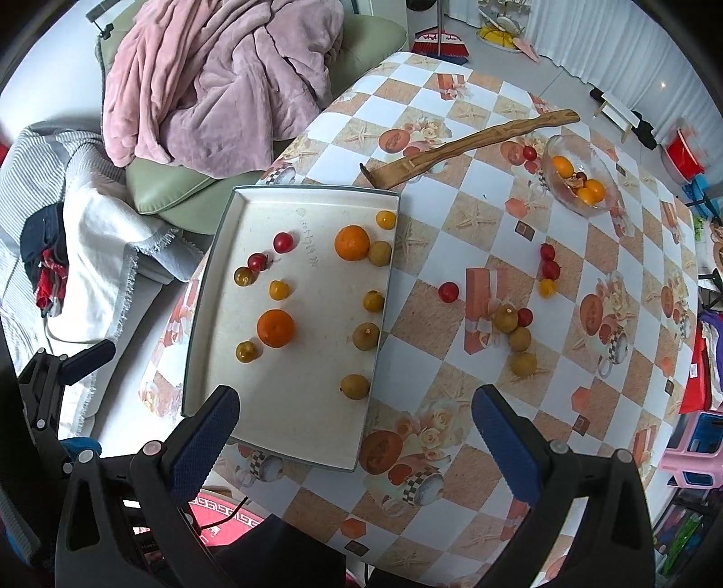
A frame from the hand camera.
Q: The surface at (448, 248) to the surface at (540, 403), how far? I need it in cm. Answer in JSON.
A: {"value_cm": 20.4}
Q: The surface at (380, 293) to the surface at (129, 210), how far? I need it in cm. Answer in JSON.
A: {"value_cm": 69.4}
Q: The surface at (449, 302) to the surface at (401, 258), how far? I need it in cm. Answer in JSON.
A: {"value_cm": 7.2}
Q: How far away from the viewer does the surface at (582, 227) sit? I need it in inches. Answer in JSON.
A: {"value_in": 10.6}
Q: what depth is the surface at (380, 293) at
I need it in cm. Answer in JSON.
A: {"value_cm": 27.7}
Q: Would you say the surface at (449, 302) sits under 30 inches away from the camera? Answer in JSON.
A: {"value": true}
